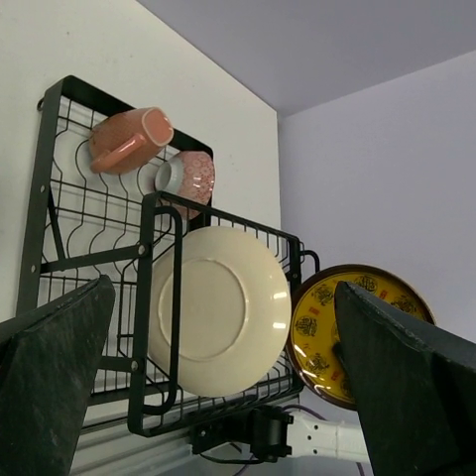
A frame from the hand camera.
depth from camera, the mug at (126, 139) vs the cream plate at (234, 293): farther
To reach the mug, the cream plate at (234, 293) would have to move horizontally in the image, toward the left.
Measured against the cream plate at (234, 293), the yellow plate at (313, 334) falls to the right in the image.
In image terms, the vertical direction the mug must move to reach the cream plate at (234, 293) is down.
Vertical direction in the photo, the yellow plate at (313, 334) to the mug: up.
